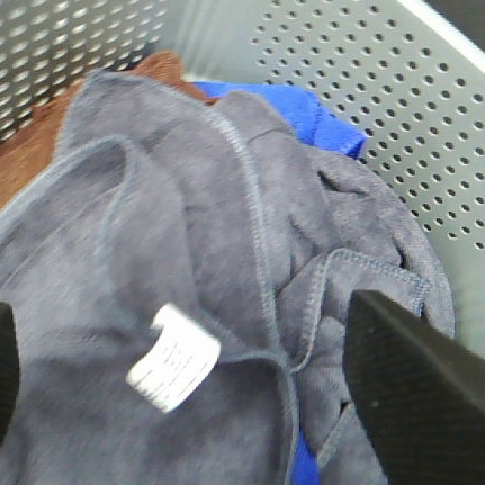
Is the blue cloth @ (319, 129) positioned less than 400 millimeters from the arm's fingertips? Yes.
